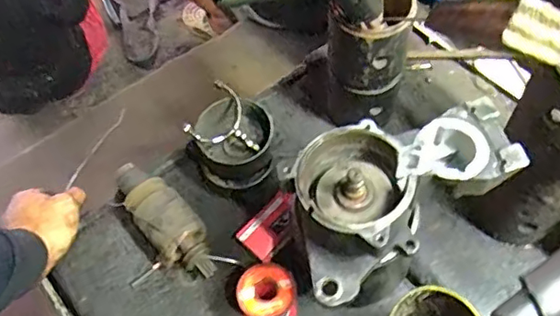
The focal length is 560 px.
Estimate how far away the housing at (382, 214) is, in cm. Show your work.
Endpoints: (313, 296), (522, 145)
Actual size ≈ 20.4 cm
Apparent size = sqrt((522 - 313)^2 + (296 - 145)^2) = 258 px
Distance = focal length * actual size / apparent size = 560 * 20.4 / 258 = 44.3 cm
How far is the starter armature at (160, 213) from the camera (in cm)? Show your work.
Endpoints: (127, 163), (206, 277)
Actual size ≈ 14.2 cm
Apparent size = sqrt((206 - 127)^2 + (277 - 163)^2) = 139 px
Distance = focal length * actual size / apparent size = 560 * 14.2 / 139 = 57.2 cm
